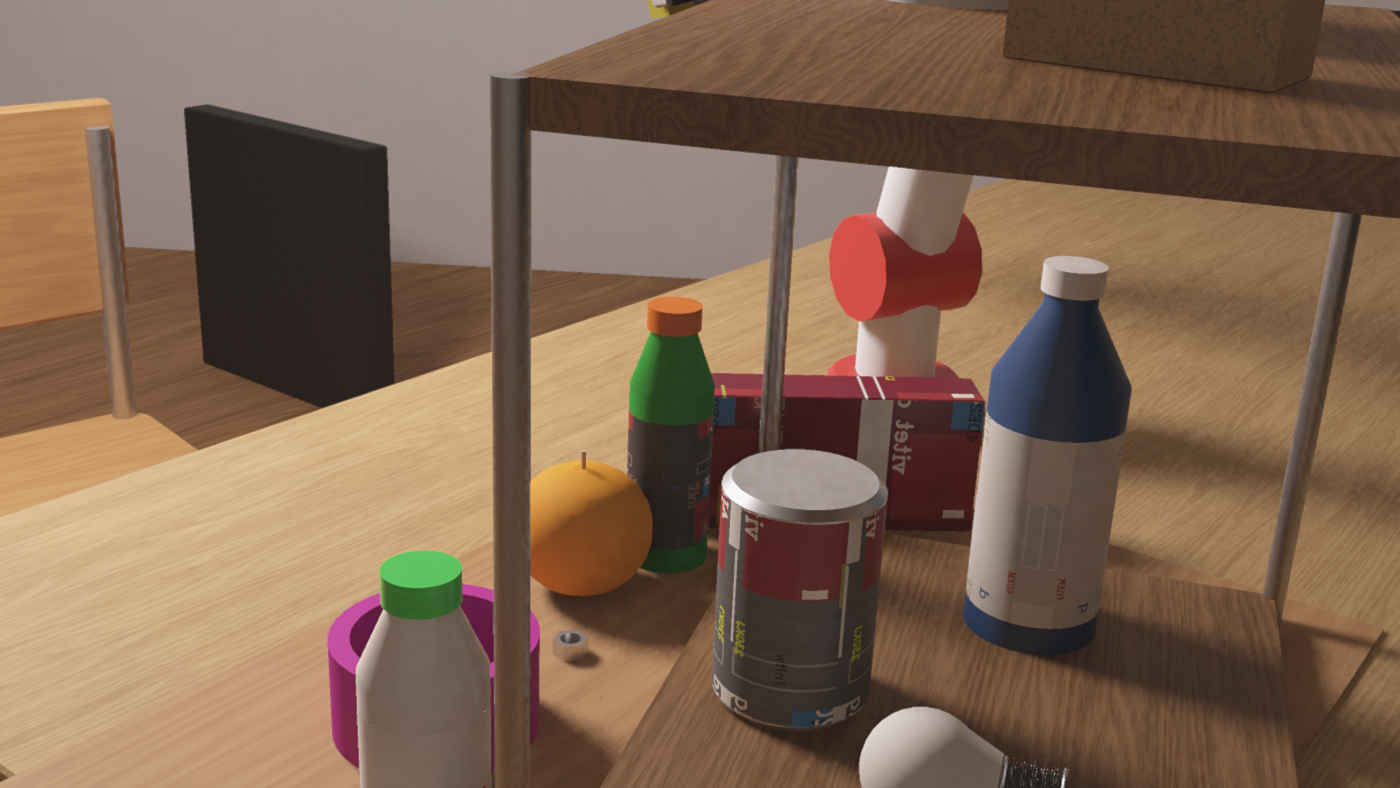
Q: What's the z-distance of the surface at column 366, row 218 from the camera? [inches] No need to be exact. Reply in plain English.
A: The camera sees the surface at column 366, row 218 at a depth of 116 inches.
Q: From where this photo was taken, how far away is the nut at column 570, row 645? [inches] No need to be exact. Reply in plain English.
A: From the viewpoint of this photo, the nut at column 570, row 645 is 30 inches away.
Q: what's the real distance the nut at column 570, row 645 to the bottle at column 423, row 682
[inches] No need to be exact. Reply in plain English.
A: The distance from the nut at column 570, row 645 to the bottle at column 423, row 682 is 9 inches.
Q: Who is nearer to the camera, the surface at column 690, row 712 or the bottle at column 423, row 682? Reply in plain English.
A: Weighing the surface at column 690, row 712 against the bottle at column 423, row 682 for camera distance, the nearer is the bottle at column 423, row 682.
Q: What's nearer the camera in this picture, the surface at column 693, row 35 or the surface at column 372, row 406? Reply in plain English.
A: In the depth comparison of the surface at column 693, row 35 and the surface at column 372, row 406, the closer one is the surface at column 693, row 35.
